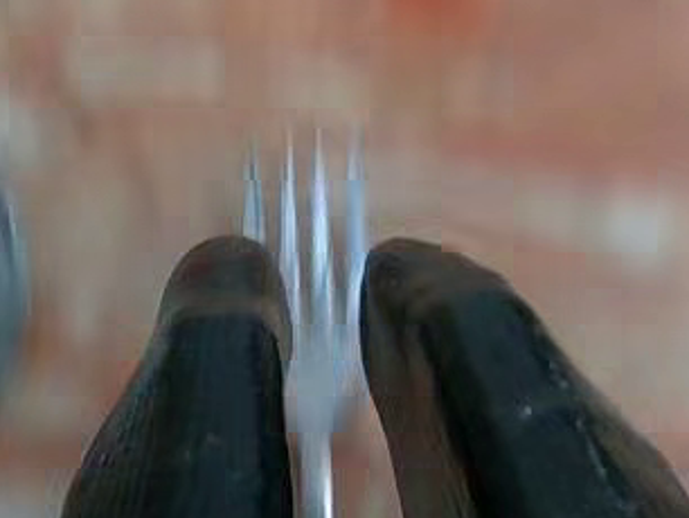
The depth of the spot at <257, 93> is 8 inches.
The camera depth at the spot at <647, 404> is 6 inches.
The spot at <230, 25> is at a depth of 9 inches.
